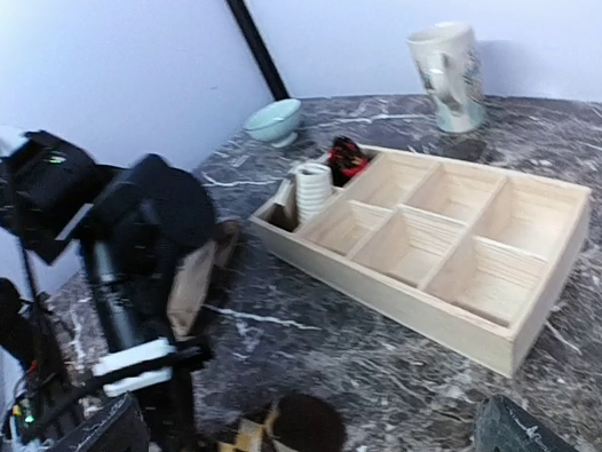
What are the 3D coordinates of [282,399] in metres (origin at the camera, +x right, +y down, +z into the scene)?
(-0.016, 0.143, 0.303)

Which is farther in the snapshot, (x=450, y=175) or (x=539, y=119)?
(x=539, y=119)

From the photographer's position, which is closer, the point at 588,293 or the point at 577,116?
the point at 588,293

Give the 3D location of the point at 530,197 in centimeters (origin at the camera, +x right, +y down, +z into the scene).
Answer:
(20.3, -2.5, 30.7)

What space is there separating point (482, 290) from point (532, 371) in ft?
0.28

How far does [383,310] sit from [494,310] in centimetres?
9.3

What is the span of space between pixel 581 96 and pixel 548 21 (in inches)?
4.88

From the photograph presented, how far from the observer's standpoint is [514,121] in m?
0.47

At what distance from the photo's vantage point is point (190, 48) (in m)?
0.81

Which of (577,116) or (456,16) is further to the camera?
(456,16)

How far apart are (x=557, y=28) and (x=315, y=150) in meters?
0.43

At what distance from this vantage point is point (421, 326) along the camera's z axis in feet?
0.95

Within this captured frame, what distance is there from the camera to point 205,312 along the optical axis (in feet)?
1.41

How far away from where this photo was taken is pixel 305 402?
0.29m

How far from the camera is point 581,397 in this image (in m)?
0.20

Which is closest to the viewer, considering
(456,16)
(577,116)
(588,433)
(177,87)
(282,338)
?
(588,433)

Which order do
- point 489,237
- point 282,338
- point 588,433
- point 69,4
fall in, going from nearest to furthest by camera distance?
point 588,433 < point 489,237 < point 282,338 < point 69,4

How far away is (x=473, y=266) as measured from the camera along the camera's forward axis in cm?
30.3

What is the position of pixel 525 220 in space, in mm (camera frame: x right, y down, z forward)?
(205, -5, 318)

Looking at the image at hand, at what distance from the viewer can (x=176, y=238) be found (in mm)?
232

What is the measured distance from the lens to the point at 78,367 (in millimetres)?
441

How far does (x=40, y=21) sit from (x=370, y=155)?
0.68 metres

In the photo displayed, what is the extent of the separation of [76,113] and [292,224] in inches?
21.79
